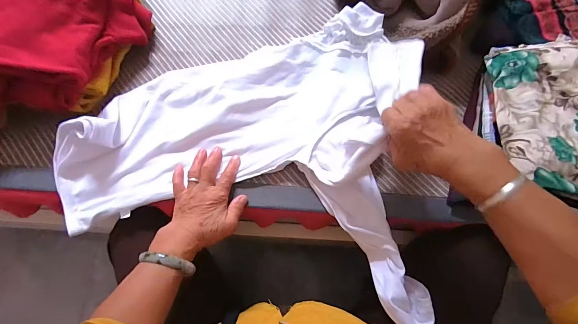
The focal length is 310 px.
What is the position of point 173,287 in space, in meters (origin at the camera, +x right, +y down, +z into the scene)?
(-0.139, 0.152, 0.369)

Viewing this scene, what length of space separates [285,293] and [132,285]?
68.1 cm

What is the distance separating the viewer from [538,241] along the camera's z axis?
0.294m

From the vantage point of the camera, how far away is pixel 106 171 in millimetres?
486

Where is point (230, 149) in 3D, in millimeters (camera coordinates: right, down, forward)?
(-98, -21, 518)

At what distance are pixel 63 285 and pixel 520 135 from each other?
1.239 meters

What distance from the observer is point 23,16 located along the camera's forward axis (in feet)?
1.474

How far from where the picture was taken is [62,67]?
0.463 metres

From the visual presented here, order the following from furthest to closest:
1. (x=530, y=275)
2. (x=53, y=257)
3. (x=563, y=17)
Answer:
1. (x=53, y=257)
2. (x=563, y=17)
3. (x=530, y=275)

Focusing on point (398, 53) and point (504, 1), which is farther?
point (504, 1)

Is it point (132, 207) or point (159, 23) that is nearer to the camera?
point (132, 207)

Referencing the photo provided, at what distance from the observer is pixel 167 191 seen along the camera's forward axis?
477mm

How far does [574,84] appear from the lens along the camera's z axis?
1.454ft

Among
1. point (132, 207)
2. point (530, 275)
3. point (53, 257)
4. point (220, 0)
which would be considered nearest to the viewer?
point (530, 275)

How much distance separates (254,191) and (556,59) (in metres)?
0.471

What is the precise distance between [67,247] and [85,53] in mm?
779

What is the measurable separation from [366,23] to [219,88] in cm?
27.6

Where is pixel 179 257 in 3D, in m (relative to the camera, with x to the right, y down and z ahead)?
(-0.139, 0.121, 0.388)

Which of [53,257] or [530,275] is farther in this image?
[53,257]

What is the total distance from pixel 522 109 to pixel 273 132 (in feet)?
1.159

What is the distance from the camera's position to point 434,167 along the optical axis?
14.09 inches

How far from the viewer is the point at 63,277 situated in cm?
97.3

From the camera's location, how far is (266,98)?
537mm
